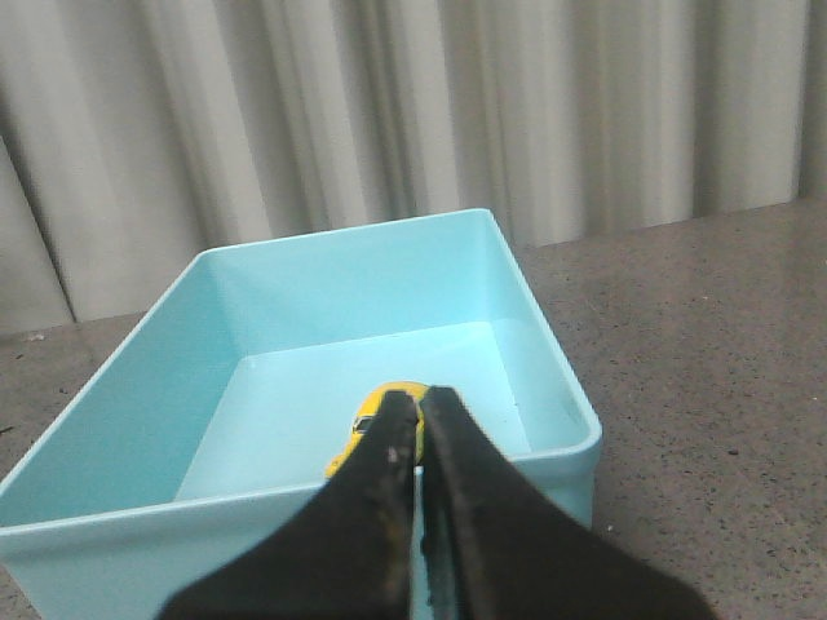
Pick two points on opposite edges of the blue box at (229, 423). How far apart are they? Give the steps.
Actual size ~ 23.7 cm
Opposite edges: (12, 470), (562, 353)
Apparent size = sqrt((562 - 12)**2 + (470 - 353)**2) = 562 px
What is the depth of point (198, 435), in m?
0.426
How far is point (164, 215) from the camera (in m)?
0.653
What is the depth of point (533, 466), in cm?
23.2
